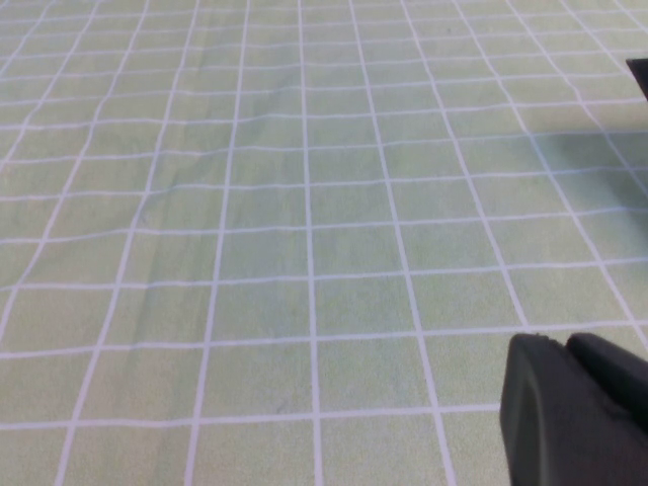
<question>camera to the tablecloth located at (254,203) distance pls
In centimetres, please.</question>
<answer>About 36.2 centimetres.</answer>
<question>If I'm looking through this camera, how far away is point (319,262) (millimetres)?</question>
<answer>Somewhere near 320 millimetres.</answer>
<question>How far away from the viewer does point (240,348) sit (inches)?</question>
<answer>Close to 11.0 inches.</answer>
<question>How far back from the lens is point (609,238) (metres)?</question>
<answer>It's about 0.320 metres away.</answer>
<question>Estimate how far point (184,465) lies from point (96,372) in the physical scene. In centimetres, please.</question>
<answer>Best guess: 6.6 centimetres.</answer>
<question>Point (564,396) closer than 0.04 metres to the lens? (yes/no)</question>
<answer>no</answer>
